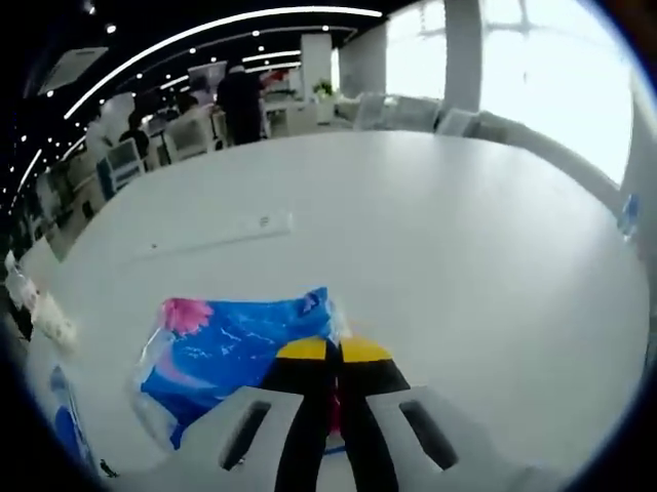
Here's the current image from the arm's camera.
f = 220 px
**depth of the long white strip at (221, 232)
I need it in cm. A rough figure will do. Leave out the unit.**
29

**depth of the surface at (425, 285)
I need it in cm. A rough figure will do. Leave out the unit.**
21

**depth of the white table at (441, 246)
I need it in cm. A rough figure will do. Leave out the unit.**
25

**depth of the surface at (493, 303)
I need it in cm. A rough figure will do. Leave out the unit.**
18

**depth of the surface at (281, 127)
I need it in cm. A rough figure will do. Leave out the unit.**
255

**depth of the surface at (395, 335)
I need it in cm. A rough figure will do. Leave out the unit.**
17

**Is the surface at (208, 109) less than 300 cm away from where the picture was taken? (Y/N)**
Y.

